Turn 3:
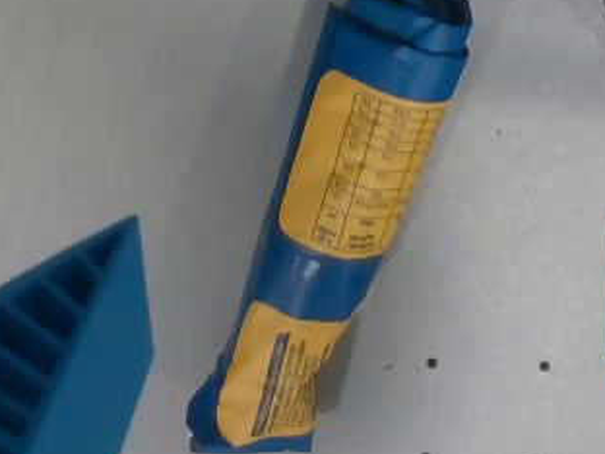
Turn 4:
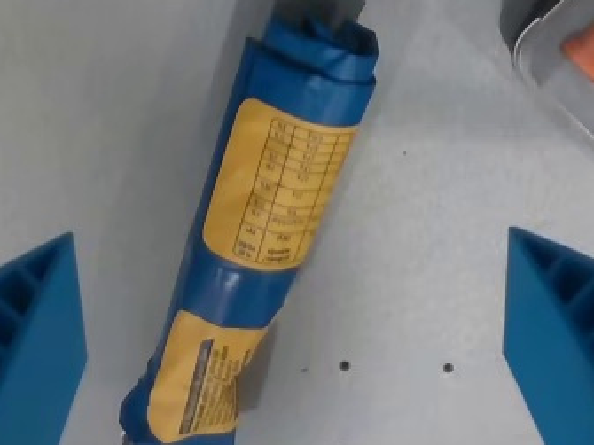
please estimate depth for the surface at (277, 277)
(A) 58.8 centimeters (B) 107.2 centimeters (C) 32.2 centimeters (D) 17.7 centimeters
(C)

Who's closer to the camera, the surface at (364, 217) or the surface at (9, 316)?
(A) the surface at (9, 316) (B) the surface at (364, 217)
(A)

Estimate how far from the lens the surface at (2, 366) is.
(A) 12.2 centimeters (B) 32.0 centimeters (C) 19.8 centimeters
(A)

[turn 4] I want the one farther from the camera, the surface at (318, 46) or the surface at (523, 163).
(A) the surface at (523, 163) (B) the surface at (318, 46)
(A)

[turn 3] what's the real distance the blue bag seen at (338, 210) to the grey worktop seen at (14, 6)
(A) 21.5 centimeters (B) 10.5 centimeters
(B)

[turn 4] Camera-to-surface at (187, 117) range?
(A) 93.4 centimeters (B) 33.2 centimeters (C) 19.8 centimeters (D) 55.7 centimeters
(B)

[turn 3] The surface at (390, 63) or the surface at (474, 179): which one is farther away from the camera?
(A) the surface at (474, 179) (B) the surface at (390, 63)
(A)

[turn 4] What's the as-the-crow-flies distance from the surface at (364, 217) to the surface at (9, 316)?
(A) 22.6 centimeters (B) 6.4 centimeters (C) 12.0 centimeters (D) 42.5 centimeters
(A)

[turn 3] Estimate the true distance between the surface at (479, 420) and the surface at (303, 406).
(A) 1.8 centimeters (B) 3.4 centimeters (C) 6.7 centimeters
(C)

